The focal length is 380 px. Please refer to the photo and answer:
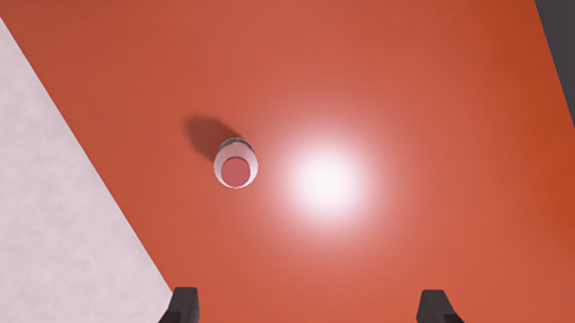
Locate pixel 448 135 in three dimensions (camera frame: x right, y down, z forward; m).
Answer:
(0.224, -0.036, 0.526)

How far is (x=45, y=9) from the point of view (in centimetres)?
43.6

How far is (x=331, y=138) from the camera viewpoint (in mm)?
505

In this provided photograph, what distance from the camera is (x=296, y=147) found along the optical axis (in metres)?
0.501

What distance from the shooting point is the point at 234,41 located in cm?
46.9

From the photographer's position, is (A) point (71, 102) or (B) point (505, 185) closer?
(A) point (71, 102)

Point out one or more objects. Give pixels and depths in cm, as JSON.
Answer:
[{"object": "bottle", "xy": [235, 162], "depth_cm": 37.9}]

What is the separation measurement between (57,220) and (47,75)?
3.754 ft

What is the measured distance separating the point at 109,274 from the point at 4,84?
2.518ft

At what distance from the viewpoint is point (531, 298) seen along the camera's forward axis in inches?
23.19

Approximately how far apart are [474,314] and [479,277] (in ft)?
0.198

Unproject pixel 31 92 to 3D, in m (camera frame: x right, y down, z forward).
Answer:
(-0.885, -0.238, 1.311)

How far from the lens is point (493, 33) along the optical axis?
51.0cm

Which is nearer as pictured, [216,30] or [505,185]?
[216,30]

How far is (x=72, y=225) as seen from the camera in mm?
1404

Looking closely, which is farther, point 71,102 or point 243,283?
point 243,283

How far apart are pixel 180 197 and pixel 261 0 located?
0.270 m

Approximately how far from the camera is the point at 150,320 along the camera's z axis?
59.23 inches
